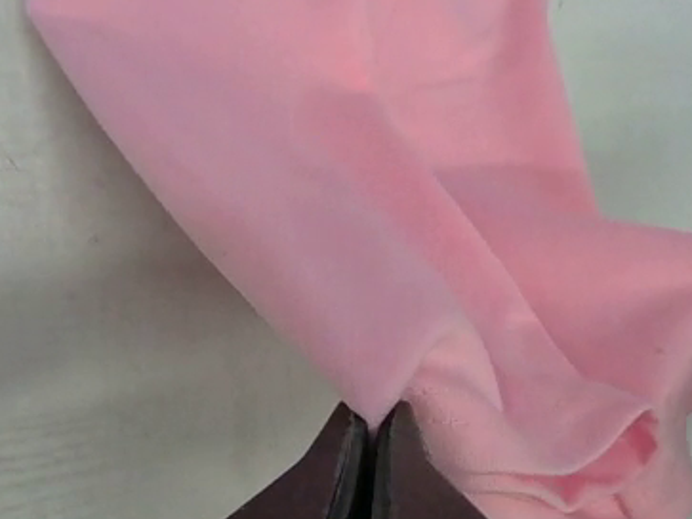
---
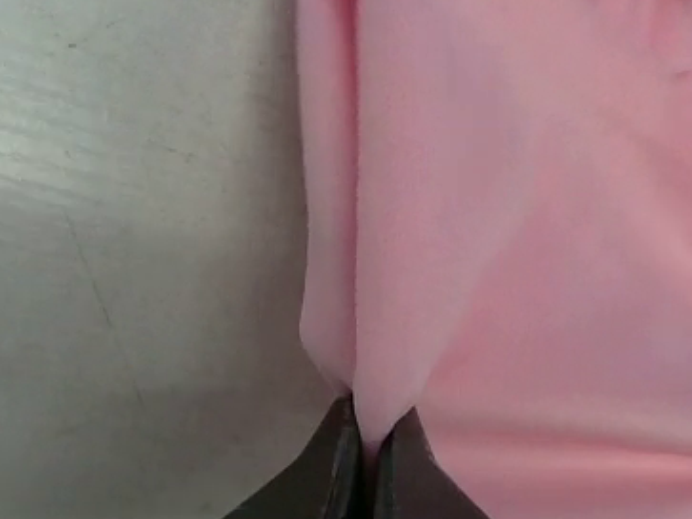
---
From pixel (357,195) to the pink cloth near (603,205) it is 92 mm.
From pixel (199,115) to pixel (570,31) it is 118 mm.
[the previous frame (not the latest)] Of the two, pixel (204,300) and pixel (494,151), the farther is pixel (494,151).
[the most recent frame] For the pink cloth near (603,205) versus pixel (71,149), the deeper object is the pink cloth near (603,205).
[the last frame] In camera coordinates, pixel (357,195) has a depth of 179 mm.
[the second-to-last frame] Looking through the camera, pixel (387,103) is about 298 mm away.
